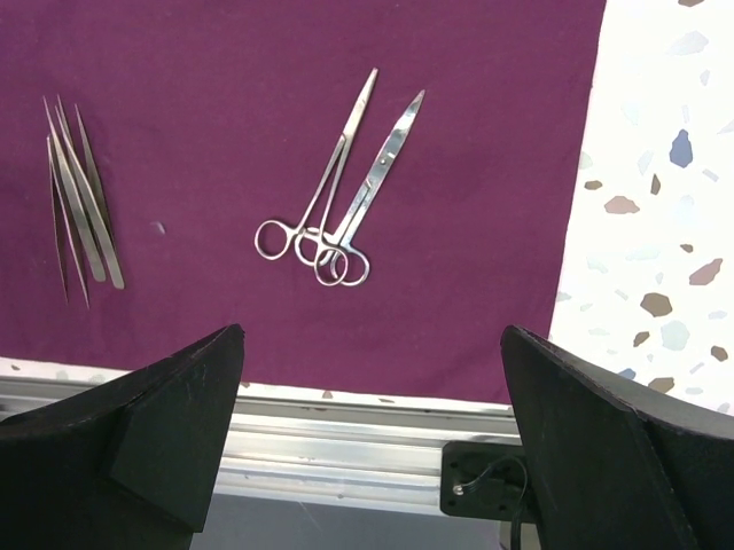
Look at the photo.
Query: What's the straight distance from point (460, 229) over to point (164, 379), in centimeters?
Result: 23.1
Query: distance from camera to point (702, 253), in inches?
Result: 11.1
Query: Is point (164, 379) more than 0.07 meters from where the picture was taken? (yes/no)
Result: yes
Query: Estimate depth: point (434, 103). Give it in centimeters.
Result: 27.0
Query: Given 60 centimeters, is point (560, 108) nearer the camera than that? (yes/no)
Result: yes
